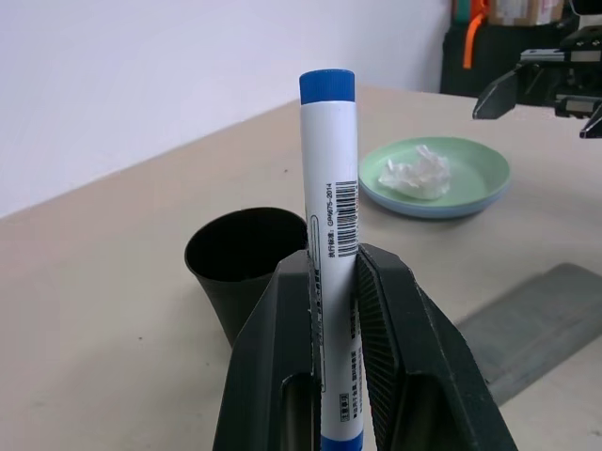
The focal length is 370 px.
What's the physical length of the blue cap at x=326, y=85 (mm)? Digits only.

13

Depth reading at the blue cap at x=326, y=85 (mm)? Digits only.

84

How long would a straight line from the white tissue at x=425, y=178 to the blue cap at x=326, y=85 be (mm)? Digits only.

408

